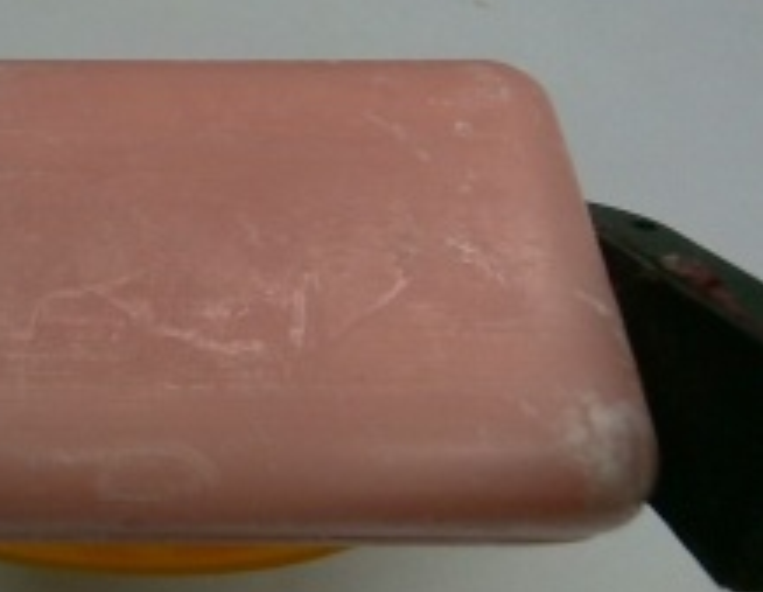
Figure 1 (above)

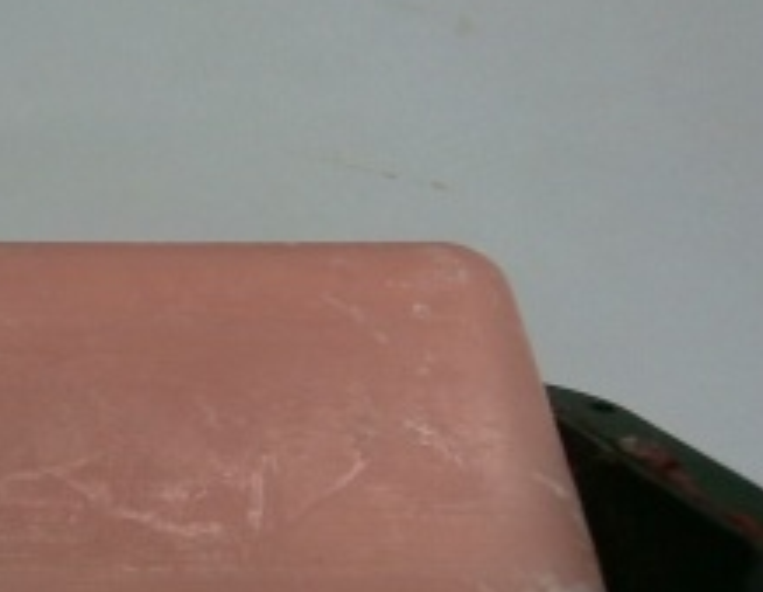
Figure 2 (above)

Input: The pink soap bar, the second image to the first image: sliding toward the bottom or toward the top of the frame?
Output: toward the top
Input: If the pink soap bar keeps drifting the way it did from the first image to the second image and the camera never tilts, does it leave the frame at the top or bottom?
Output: bottom
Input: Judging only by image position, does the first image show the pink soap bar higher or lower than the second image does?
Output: higher
